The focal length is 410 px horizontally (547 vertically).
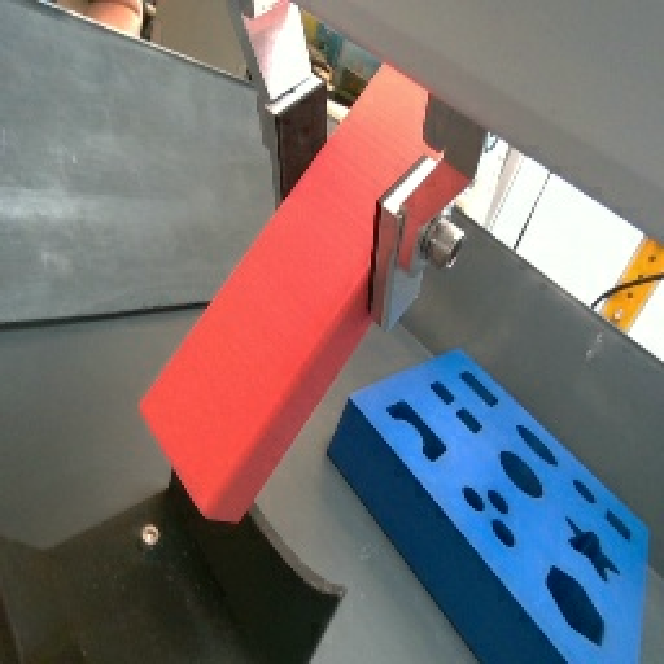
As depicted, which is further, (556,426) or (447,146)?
(556,426)

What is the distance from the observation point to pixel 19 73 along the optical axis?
0.33m

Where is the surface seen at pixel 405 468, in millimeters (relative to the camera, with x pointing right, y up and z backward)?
(61, -77, -304)

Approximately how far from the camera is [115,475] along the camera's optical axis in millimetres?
258

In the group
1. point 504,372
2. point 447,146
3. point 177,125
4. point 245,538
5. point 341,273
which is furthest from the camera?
point 504,372

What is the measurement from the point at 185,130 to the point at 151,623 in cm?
36.5

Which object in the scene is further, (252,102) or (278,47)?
(252,102)

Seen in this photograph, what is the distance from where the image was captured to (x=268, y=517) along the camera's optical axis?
286mm

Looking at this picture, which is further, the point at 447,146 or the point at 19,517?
the point at 19,517

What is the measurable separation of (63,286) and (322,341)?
294mm

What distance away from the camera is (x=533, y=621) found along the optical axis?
252 mm

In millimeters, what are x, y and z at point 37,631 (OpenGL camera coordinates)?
(-119, -93, -167)

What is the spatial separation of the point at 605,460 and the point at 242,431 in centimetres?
51.1

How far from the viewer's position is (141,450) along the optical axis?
0.914ft

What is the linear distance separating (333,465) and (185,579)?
0.15 metres

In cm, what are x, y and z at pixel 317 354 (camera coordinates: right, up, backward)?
(-0.2, -0.5, -12.2)

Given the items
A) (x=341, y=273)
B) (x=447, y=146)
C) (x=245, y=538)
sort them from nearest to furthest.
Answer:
(x=447, y=146), (x=341, y=273), (x=245, y=538)

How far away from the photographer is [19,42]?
329 millimetres

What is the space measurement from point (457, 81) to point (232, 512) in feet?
0.36

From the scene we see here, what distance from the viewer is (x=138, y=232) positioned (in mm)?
379

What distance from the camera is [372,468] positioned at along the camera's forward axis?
32.5cm

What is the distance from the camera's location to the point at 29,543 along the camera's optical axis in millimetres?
212

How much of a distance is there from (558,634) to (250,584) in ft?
0.64
